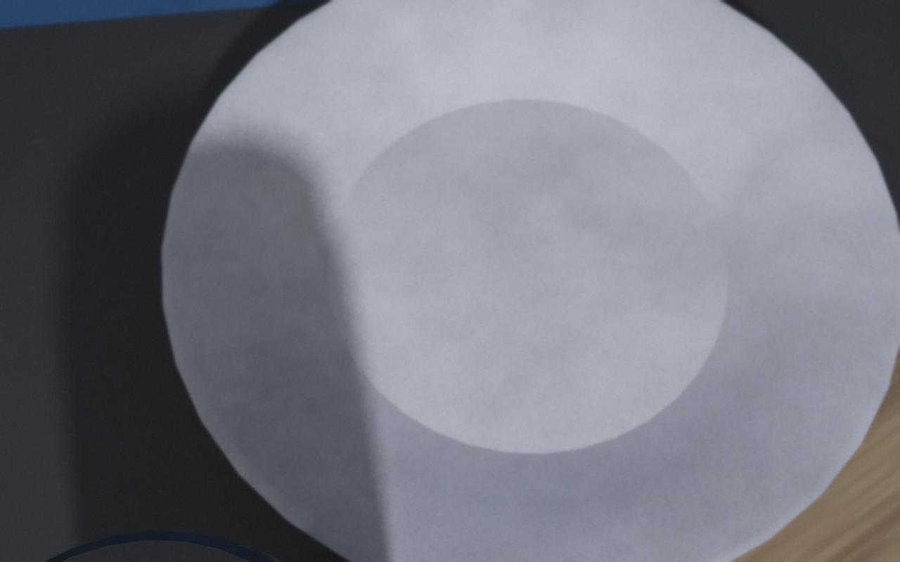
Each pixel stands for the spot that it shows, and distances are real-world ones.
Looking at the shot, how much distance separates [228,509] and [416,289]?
81 mm

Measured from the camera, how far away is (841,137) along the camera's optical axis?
0.326 m

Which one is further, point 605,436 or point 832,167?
point 832,167

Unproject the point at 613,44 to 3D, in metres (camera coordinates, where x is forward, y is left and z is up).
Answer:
(0.353, -0.052, 0.075)

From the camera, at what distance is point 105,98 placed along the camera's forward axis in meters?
0.364

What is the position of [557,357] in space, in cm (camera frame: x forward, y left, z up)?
(31.4, -3.0, -2.2)

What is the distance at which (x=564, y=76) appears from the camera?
35.4 cm

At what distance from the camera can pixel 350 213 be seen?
1.103 ft

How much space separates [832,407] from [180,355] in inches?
6.78

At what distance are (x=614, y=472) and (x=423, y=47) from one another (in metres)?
0.148

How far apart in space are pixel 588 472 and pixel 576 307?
0.050 m

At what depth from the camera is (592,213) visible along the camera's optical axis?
335mm

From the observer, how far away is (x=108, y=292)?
332 mm

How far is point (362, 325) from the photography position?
0.319m

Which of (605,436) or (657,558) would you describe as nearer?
(657,558)

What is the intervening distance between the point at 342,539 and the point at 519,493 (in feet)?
0.161

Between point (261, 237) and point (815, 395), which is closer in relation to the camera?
point (815, 395)

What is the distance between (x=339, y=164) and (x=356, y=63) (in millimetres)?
33

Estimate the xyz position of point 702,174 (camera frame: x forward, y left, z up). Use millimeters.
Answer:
(340, -77, 32)

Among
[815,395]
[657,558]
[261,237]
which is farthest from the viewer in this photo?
[261,237]

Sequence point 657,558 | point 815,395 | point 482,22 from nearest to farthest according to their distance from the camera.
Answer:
point 657,558 < point 815,395 < point 482,22

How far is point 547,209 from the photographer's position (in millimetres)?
336

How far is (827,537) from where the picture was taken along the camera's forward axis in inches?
11.58
